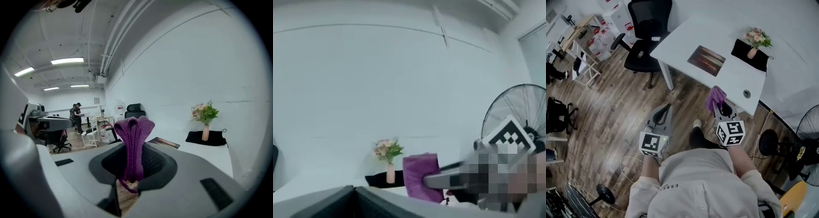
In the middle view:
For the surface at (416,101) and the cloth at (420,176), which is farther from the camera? the surface at (416,101)
